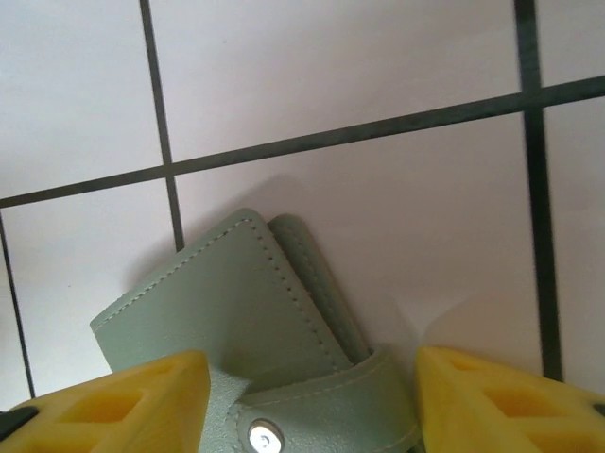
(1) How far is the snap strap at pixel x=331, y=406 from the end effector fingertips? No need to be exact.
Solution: 1 cm.
